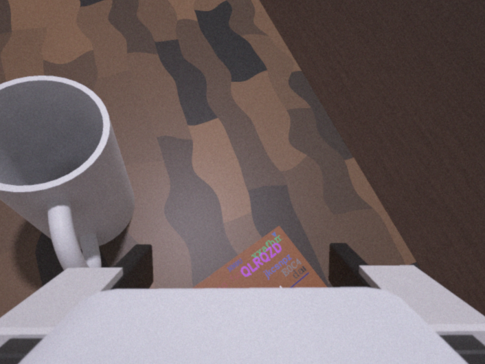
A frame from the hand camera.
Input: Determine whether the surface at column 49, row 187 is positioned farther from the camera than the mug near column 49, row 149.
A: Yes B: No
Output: B
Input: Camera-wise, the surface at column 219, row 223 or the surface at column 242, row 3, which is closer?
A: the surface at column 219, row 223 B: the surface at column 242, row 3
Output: A
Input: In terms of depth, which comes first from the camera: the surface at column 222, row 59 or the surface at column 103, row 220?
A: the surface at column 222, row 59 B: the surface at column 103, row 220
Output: B
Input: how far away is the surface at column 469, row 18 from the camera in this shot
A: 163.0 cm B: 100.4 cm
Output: A
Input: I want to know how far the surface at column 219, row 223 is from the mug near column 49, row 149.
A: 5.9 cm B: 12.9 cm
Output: B
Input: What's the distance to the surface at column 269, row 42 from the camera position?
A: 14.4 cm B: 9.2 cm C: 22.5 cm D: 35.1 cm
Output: D
